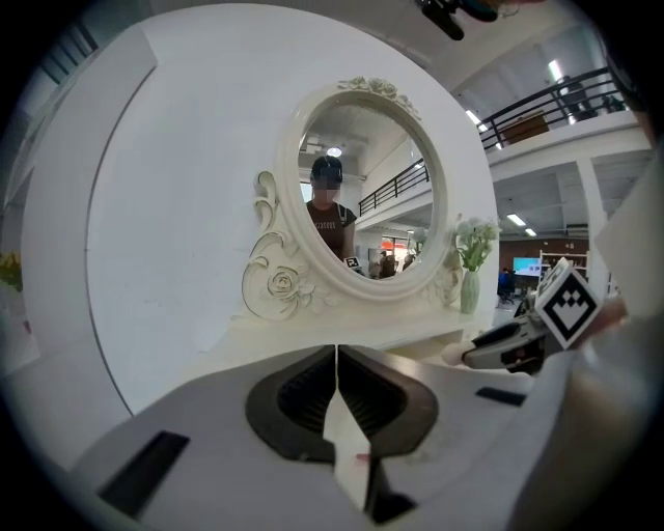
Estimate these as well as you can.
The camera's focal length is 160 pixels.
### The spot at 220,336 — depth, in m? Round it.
Maybe 0.32 meters.

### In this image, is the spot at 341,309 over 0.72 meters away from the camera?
No.

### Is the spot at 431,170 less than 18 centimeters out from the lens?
No.

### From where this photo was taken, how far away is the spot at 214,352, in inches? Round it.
Close to 7 inches.

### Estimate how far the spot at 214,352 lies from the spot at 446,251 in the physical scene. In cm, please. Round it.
Straight line: 60 centimeters.

